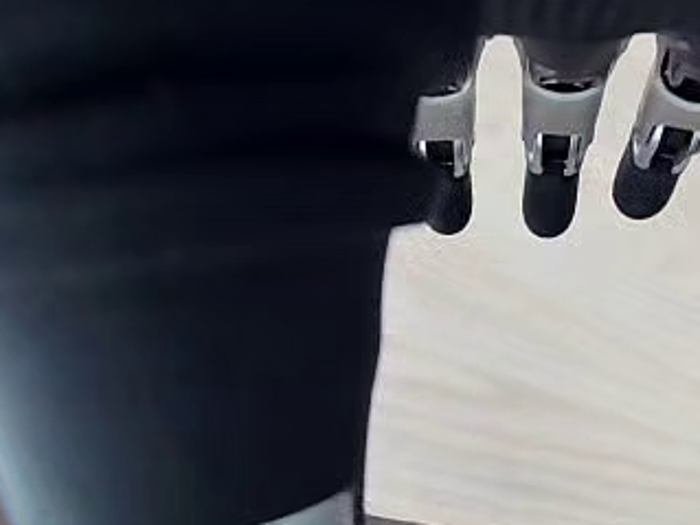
Looking at this photo, is the point at (538, 121) or the point at (648, 490) farther from where the picture was taken?
Answer:
The point at (648, 490).
The point at (683, 99) closer than 20 cm to the lens?
Answer:
Yes.
Estimate depth: the point at (40, 211). I need it in cm.
Answer:
About 5.7 cm.
